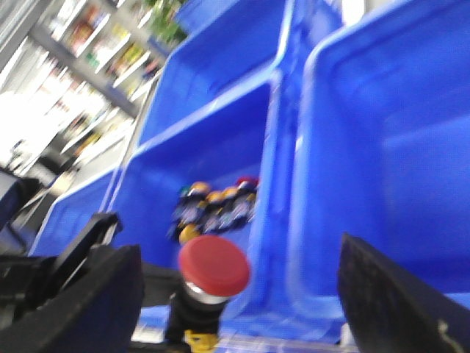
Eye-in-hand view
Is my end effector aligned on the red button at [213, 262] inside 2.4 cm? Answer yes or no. No.
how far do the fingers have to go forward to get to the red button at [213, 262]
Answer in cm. Approx. 5.7 cm.
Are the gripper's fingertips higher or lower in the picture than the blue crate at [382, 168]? Lower.
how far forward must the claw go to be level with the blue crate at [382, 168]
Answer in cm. Approx. 35.3 cm.
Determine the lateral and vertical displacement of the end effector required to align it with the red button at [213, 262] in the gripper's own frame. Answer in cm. Left 1.3 cm, down 3.9 cm.
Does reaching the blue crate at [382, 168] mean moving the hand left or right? Right.
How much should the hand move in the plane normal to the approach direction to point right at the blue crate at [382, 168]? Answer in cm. Right 19.3 cm, down 9.8 cm.
